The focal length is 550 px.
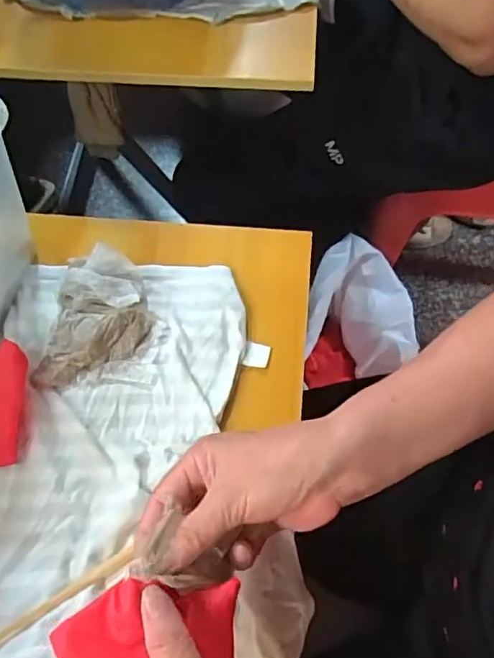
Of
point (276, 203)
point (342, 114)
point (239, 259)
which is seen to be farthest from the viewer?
point (276, 203)

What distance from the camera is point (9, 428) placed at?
1.340ft

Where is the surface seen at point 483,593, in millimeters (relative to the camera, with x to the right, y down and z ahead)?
(159, 177, 373)

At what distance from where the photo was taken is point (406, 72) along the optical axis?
602 mm

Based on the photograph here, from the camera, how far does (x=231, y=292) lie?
468 mm

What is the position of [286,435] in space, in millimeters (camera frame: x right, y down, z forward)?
(23, 61, 320)

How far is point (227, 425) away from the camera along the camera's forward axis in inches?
16.64

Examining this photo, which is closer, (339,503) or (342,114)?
(339,503)

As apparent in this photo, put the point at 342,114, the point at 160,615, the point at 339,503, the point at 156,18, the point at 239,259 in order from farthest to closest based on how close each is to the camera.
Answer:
the point at 342,114, the point at 156,18, the point at 239,259, the point at 339,503, the point at 160,615

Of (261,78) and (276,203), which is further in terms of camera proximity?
(276,203)

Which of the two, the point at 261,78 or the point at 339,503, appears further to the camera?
the point at 261,78

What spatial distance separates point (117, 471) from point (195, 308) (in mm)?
145

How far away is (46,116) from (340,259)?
0.66 m

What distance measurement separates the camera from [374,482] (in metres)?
0.33

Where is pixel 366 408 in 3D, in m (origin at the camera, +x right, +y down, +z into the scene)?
(0.070, 0.046, 0.325)

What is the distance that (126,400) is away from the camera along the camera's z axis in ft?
1.42

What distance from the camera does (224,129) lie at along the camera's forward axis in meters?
0.69

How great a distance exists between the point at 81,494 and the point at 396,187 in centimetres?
54.9

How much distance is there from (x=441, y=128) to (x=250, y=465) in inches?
20.44

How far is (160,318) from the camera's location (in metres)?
0.46

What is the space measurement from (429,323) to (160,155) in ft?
2.24

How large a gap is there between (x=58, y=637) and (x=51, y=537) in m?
0.11

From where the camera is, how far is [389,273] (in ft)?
2.90
